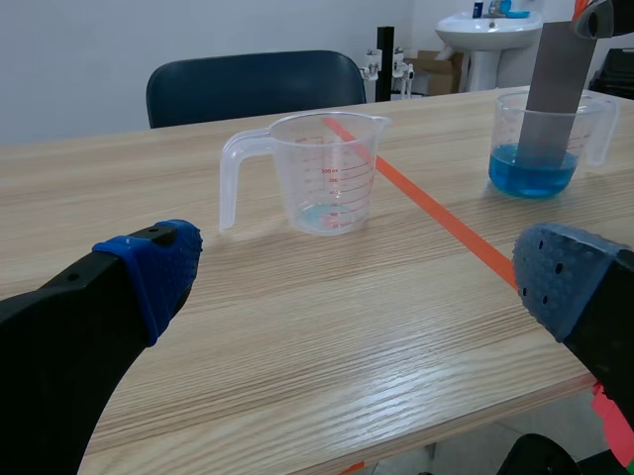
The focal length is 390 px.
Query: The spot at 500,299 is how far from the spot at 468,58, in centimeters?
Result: 263.2 centimeters
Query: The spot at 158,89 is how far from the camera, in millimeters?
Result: 713 millimeters
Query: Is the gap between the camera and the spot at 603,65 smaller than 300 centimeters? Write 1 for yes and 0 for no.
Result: 1
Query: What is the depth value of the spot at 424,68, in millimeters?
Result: 2509 millimeters
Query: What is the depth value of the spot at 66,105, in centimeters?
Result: 151.5 centimeters
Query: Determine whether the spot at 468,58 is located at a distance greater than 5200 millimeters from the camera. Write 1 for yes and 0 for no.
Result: 0
